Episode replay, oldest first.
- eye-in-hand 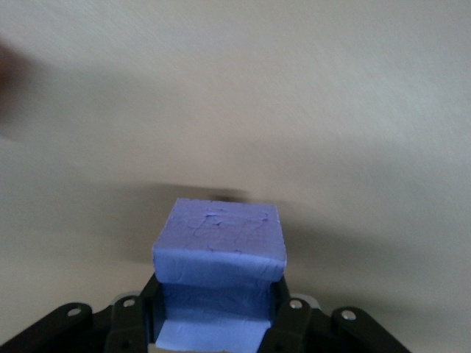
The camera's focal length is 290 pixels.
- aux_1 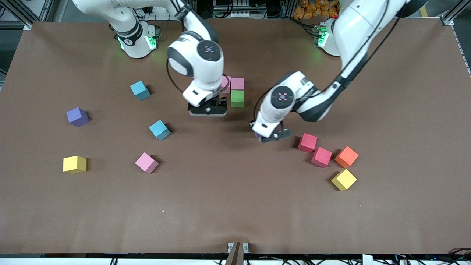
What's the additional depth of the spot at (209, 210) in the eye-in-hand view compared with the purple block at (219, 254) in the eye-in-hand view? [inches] approx. 1.5 inches
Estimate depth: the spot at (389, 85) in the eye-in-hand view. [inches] approx. 7.7 inches
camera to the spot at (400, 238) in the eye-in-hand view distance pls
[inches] approx. 9.0 inches
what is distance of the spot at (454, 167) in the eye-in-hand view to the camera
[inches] approx. 8.4 inches
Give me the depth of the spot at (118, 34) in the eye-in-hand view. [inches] approx. 7.1 inches
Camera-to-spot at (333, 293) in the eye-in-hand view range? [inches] approx. 9.6 inches
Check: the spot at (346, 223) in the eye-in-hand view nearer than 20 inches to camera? yes
